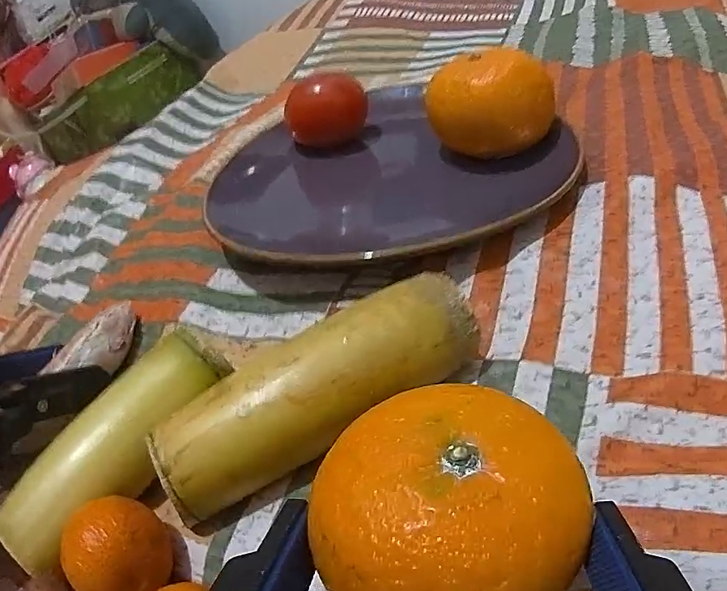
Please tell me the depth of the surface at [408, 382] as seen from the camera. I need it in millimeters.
Maybe 145 millimeters.
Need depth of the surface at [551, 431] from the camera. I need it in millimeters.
Approximately 99 millimeters.
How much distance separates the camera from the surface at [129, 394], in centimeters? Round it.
The camera is 16 centimeters from the surface at [129, 394].
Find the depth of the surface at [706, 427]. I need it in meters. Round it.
The depth is 0.12 meters.
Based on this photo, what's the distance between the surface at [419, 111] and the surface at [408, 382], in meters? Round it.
That's roughly 0.22 meters.
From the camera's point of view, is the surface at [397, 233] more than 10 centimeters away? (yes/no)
Yes
